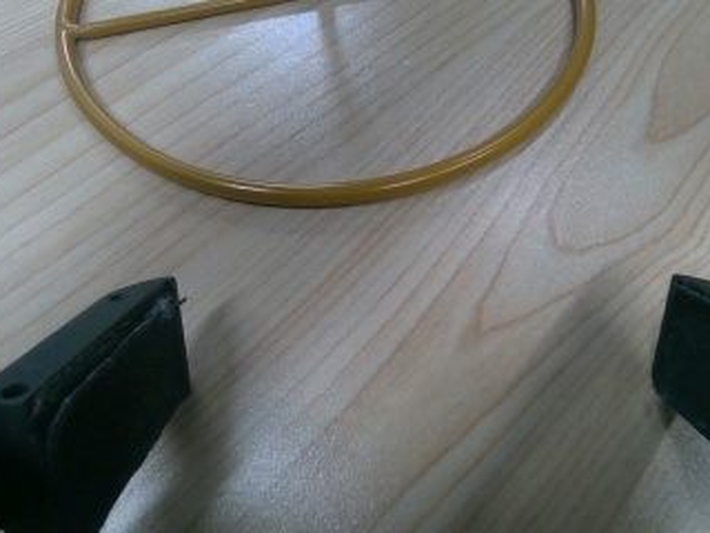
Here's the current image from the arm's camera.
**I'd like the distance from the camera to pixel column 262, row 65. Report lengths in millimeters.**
135 mm

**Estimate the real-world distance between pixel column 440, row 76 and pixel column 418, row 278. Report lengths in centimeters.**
6.1 cm

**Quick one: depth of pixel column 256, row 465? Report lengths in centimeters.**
9.0 cm

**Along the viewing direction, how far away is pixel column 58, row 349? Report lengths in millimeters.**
63 mm

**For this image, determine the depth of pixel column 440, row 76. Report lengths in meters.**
0.131 m

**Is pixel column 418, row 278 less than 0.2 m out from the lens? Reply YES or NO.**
YES

